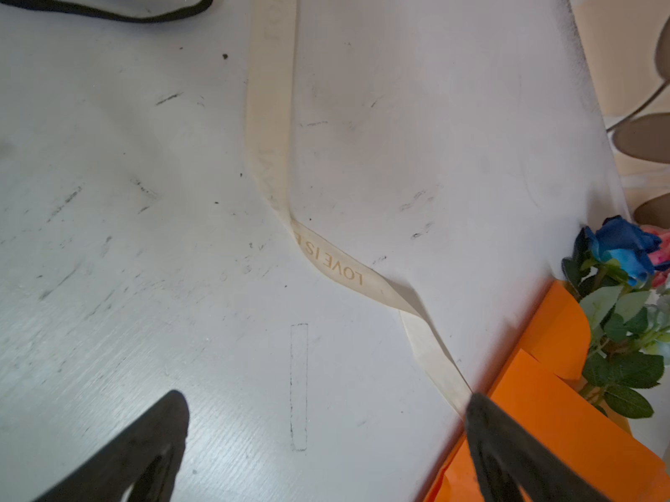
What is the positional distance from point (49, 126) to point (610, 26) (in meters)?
0.48

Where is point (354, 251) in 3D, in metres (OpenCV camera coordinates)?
(0.014, 0.000, 0.203)

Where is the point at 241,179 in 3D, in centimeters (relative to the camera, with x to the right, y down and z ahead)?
(-5.5, -3.9, 16.3)

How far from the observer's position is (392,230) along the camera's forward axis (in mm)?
216

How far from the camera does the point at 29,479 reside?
13.4 centimetres

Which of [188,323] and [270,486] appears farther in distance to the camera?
[270,486]

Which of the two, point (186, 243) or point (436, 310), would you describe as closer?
point (186, 243)

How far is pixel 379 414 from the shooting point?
0.23 meters

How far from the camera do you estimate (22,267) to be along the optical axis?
12.5 centimetres

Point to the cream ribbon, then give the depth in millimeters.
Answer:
(335, 265), 197 millimeters

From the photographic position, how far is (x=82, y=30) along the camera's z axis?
12.5 cm

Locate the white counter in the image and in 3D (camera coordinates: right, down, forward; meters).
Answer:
(100,260), at (-0.118, 0.005, 0.137)

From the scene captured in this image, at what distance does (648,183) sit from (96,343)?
1.978 ft

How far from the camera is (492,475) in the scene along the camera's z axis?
82 mm

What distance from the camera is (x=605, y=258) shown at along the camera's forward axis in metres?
0.31

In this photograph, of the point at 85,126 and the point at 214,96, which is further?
the point at 214,96

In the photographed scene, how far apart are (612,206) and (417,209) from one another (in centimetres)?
32.0

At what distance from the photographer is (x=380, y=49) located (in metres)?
0.19

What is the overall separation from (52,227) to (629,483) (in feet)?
1.54
